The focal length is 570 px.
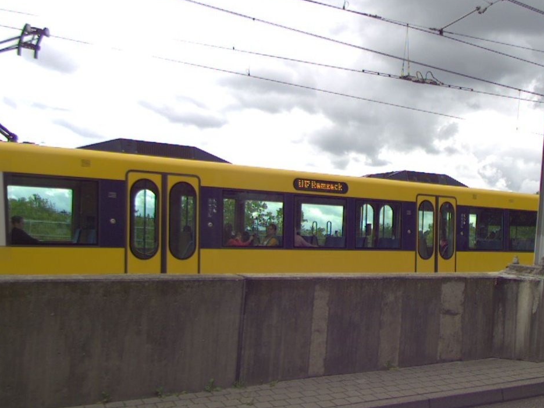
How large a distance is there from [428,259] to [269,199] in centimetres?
446

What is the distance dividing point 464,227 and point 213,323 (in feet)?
38.7

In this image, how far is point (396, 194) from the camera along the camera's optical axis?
14.2 metres

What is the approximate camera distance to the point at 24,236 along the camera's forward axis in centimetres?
1256

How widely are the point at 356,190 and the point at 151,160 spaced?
488cm

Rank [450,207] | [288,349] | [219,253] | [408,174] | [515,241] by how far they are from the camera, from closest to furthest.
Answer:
[288,349] → [219,253] → [408,174] → [515,241] → [450,207]

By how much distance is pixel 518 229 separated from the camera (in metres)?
16.3

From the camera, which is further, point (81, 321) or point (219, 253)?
point (219, 253)

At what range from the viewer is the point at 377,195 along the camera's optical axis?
13934 millimetres

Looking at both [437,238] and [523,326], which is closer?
[523,326]

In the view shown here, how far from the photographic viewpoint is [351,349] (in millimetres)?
6202

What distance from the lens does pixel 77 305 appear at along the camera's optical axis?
5.02 m

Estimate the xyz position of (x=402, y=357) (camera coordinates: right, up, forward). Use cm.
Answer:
(154, -173, 653)

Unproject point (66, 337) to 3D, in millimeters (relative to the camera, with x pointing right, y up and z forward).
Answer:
(-1718, -1093, 4954)

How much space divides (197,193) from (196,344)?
645 cm

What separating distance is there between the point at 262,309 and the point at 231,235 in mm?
6270

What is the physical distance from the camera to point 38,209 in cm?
1266

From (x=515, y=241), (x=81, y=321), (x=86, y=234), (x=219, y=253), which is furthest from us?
(x=515, y=241)

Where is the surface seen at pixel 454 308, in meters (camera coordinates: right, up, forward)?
(2.28, -1.25, 6.90)

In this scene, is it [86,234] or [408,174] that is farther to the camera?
[408,174]

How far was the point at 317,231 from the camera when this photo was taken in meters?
13.0

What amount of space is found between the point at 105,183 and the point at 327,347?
8613 millimetres

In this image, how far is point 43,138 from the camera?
11.6 meters
